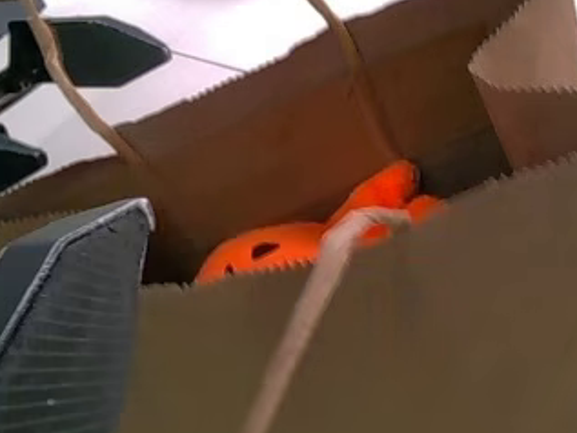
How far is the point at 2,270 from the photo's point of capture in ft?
0.26

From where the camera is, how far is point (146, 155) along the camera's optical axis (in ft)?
0.86

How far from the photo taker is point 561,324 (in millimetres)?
173

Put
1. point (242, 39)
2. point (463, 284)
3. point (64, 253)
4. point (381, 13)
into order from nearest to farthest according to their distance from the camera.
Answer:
point (64, 253), point (463, 284), point (381, 13), point (242, 39)

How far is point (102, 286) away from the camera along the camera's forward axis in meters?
0.09

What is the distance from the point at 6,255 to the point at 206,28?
20.04 inches

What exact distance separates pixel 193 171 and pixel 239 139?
0.070 feet

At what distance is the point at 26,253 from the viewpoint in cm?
8.2

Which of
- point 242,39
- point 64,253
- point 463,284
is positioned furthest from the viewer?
point 242,39

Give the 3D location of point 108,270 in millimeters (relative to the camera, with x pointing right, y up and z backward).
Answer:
(-22, -7, -93)

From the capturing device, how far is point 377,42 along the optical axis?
242 millimetres

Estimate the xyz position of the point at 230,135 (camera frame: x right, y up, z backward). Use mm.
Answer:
(-21, 30, -264)

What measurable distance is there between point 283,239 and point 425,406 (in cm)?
9.5

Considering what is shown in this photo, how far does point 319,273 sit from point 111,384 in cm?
8.1

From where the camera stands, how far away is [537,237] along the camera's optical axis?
15.5 centimetres

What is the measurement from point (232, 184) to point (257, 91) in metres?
0.04

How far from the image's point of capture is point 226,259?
26.9 cm

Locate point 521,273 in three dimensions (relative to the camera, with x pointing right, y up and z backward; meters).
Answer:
(0.053, -0.013, -0.163)

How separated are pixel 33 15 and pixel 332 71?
0.12 m

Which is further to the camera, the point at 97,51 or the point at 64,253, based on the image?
the point at 97,51

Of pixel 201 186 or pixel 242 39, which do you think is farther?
pixel 242 39

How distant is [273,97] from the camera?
0.26 m

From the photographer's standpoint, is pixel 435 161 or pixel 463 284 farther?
pixel 435 161
